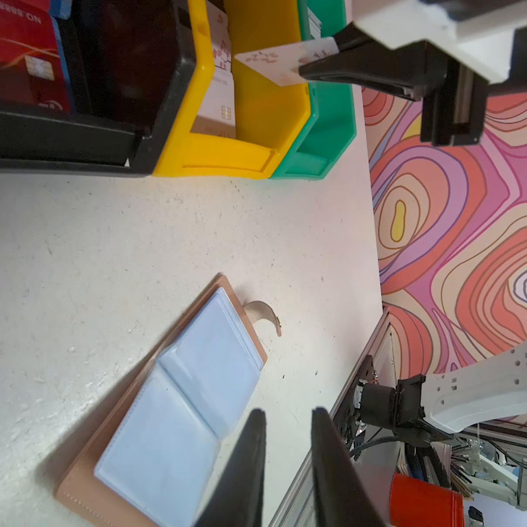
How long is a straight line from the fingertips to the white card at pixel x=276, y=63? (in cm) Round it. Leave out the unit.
20

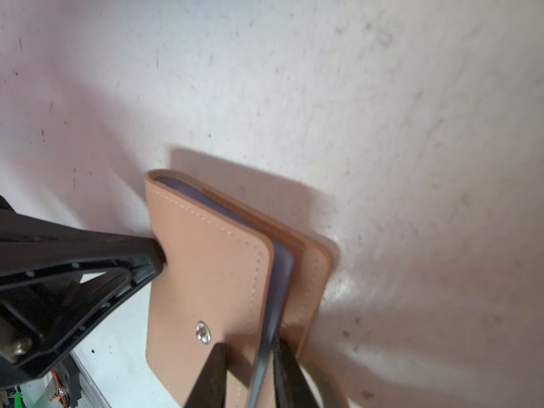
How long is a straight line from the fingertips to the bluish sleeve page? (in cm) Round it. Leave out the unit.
4

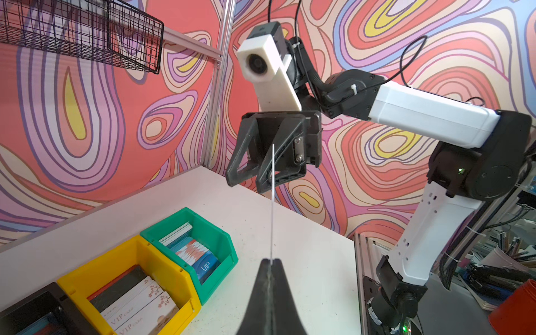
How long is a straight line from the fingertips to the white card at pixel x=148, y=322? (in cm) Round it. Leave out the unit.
36

